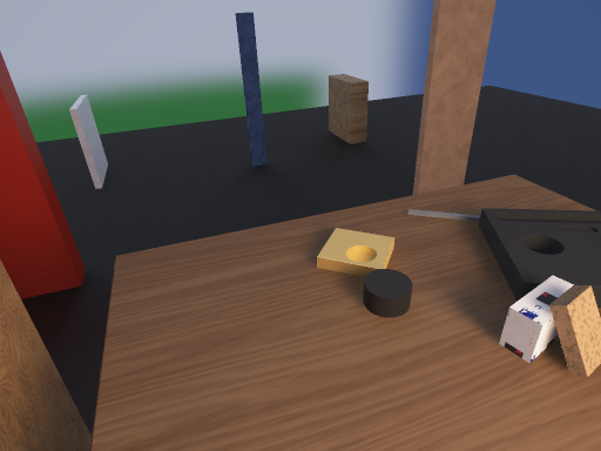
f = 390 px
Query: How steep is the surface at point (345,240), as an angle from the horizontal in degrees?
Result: 0°
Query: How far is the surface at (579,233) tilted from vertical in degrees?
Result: 85°
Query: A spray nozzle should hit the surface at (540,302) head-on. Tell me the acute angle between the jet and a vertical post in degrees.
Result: 0°
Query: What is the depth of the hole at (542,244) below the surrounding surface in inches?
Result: 1.0 inches
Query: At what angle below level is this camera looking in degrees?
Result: 30°
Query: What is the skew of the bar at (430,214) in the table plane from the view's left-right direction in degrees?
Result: 17°
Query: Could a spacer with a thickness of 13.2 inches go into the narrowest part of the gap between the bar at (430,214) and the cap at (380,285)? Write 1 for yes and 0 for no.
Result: 0
